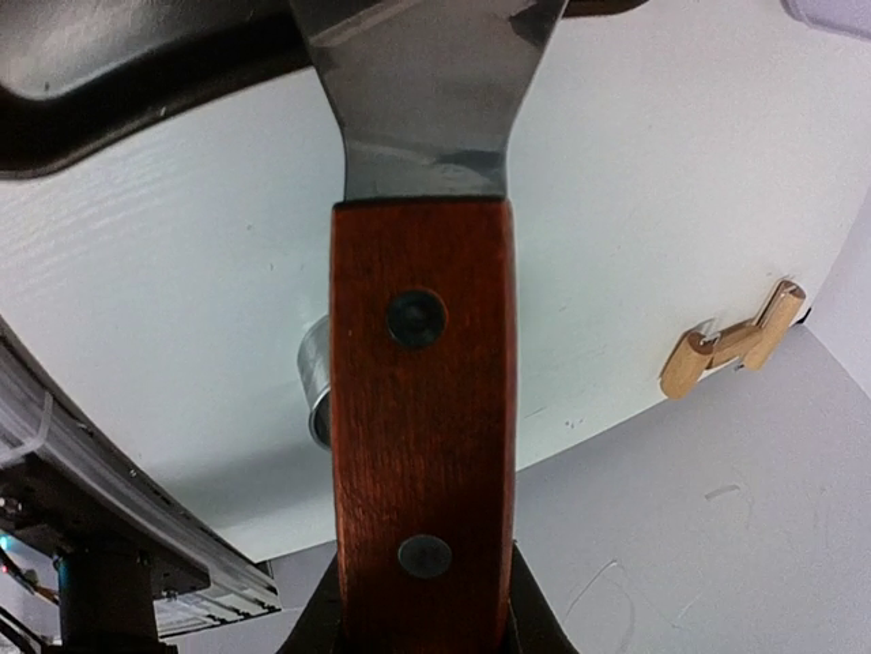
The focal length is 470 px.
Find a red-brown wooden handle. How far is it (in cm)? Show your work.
Location: (422, 416)
Edge pixels: (332, 427), (513, 427)
Apparent size = 513 - 332 = 181 px
Physical size ≈ 2.3 cm
Distance from the camera = focal length · physical size / apparent size = 470 · 2.3 / 181 = 6.0 cm
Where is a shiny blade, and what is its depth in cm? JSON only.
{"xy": [425, 78], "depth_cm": 5.8}
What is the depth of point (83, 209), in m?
0.123
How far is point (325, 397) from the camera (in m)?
0.187
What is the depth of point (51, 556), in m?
0.197
